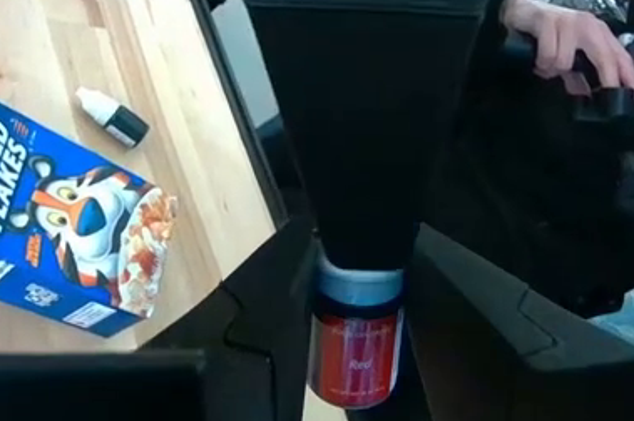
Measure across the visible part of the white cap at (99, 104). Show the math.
True span: about 2.6 cm
Endpoints: (82, 87), (111, 116)
Span in the image = sqrt((111 - 82)^2 + (116 - 87)^2) = 41 px
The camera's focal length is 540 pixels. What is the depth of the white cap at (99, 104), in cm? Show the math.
Distance = focal length * true span / span in the image = 540 * 2.6 / 41 = 34.2 cm
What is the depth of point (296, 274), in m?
0.080
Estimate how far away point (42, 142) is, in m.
0.264
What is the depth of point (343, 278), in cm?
8.9
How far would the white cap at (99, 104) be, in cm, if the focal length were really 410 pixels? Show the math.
Distance = focal length * true span / span in the image = 410 * 2.6 / 41 = 26.0 cm
